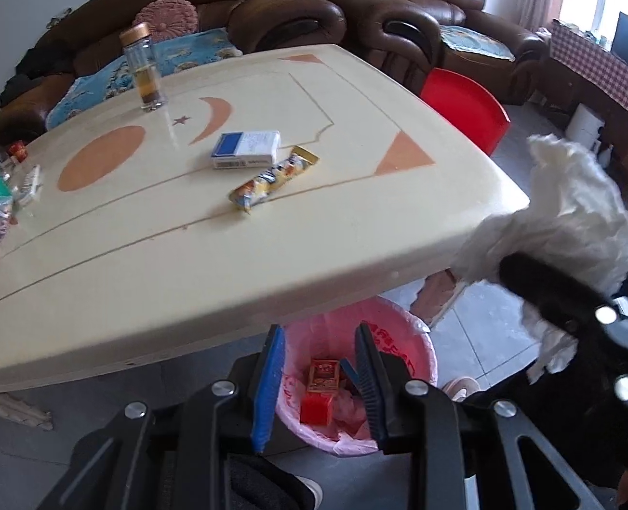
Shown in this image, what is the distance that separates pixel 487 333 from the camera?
693mm

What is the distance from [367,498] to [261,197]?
2.091 feet

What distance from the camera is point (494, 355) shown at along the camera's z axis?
2.153ft

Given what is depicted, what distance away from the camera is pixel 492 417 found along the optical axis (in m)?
0.059

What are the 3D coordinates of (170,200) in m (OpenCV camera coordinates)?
(-0.185, -0.071, 0.346)

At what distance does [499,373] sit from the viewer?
0.625m

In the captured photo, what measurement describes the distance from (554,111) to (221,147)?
2.501 metres

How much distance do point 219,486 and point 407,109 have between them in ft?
1.870

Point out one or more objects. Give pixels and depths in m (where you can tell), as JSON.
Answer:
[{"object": "glass jar", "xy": [143, 72]}, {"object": "cream table", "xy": [273, 250], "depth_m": 0.296}, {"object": "printed red carton", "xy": [324, 375], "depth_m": 0.566}, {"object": "snack wrapper", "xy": [273, 180], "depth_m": 0.326}, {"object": "wad", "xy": [562, 221], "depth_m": 0.082}, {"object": "pink-lined trash bin", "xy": [410, 337], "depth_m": 0.452}]

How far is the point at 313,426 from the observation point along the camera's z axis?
473 mm

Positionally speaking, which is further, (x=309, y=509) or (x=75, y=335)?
(x=309, y=509)

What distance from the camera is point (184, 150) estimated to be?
1.351 ft

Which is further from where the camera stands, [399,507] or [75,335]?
[399,507]

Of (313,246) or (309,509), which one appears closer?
(313,246)

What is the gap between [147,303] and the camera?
26.1cm

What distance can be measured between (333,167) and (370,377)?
325mm

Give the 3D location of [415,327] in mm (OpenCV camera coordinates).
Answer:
(159, 113, 437)

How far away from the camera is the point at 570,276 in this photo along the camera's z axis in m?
0.074
